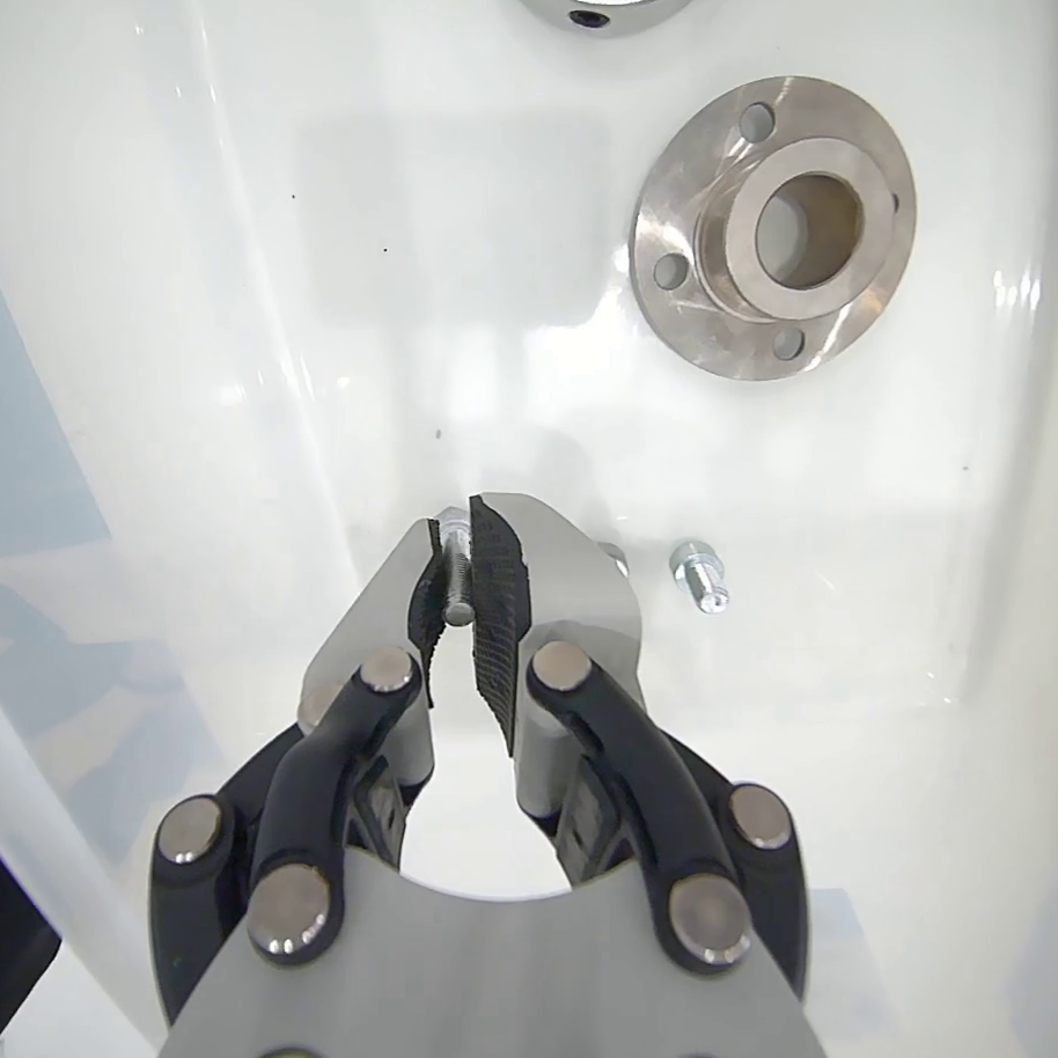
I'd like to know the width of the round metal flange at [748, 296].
5.4 cm
